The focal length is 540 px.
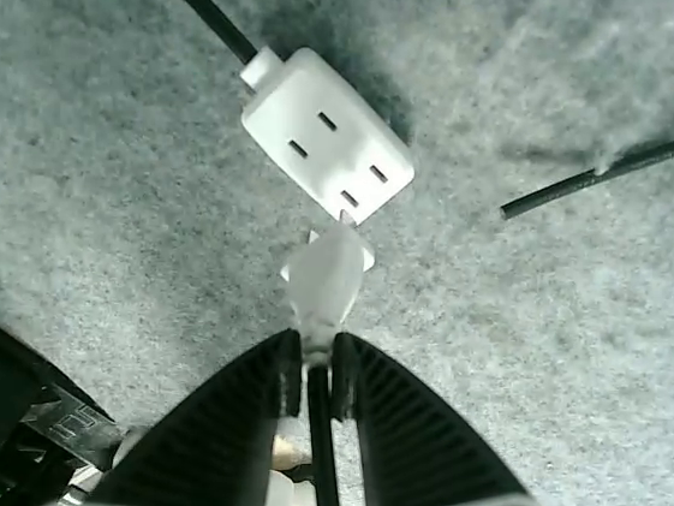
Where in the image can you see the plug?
[327,273]

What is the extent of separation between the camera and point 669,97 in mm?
156

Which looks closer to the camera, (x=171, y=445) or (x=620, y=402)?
(x=171, y=445)

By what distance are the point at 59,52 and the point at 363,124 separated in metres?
0.10

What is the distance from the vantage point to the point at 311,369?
0.12 meters

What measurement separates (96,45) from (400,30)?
91 mm

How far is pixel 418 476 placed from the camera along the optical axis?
8.8 centimetres

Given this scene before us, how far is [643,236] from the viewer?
18.1cm

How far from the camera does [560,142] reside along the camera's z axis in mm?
166

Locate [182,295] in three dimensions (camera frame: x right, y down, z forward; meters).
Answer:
(-0.060, 0.016, 0.214)

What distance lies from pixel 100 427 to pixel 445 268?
0.582 ft

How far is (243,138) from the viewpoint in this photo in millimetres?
178

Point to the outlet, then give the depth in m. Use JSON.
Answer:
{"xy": [327, 134], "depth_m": 0.154}

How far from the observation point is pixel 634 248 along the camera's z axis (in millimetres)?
183

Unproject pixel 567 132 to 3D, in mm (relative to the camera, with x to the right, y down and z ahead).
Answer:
(71, -37, 164)

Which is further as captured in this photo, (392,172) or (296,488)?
(296,488)

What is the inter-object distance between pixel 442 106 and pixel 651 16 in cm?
6.1

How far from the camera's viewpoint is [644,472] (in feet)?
0.81

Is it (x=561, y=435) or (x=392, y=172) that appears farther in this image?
(x=561, y=435)
